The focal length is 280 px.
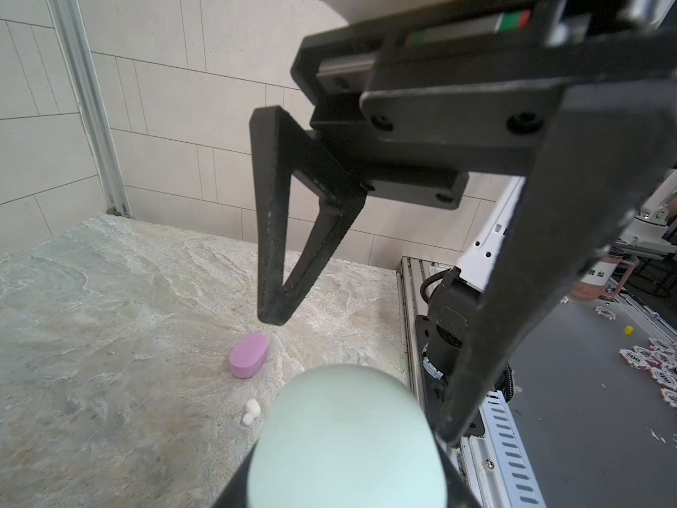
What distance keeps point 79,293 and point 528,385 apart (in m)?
0.713

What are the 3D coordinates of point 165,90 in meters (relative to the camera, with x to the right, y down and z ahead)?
(-0.351, -0.310, 0.603)

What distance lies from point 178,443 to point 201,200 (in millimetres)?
542

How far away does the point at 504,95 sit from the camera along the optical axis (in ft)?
0.201

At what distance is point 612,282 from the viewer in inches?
25.11

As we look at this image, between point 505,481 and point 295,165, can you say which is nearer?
point 295,165

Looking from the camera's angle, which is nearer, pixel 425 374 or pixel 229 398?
pixel 229 398

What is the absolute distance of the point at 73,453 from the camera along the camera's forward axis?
274 mm

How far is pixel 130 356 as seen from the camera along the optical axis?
0.373m

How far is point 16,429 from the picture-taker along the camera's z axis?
285mm

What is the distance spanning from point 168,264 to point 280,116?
21.28 inches

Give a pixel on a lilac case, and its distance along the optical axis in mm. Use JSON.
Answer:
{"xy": [249, 355], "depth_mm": 381}

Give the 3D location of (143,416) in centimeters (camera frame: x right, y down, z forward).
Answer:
(-21.2, 16.6, 31.0)

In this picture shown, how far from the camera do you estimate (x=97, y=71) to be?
60.5 centimetres

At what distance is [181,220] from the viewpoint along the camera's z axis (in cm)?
74.3

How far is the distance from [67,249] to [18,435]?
1.273 feet

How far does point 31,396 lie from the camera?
31.6cm

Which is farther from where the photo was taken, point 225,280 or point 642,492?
point 225,280
